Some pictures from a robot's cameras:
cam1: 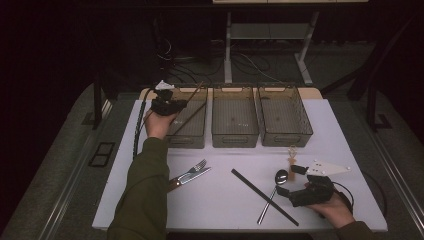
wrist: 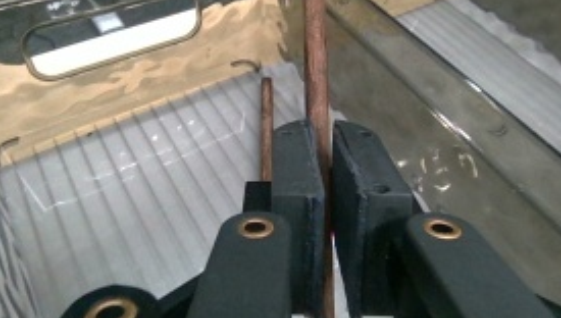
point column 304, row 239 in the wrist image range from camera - 3.1 in.
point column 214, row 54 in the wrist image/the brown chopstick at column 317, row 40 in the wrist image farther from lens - Point column 214, row 54 in the wrist image.
